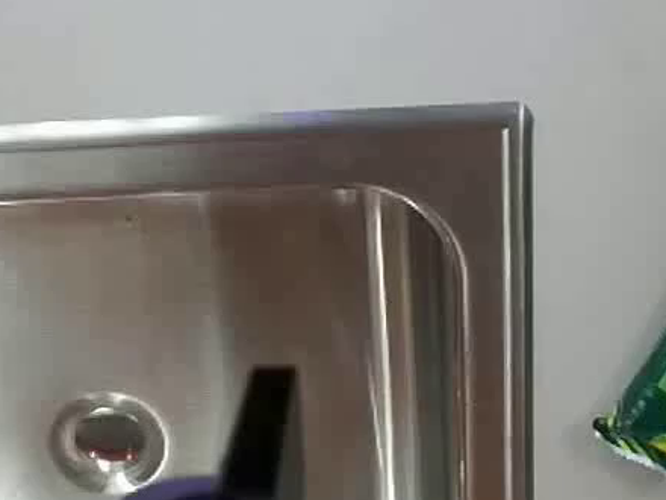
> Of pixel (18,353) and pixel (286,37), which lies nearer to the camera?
Pixel (286,37).
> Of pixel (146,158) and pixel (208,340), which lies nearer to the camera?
Pixel (146,158).
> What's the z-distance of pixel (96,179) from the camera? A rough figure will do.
50 cm.
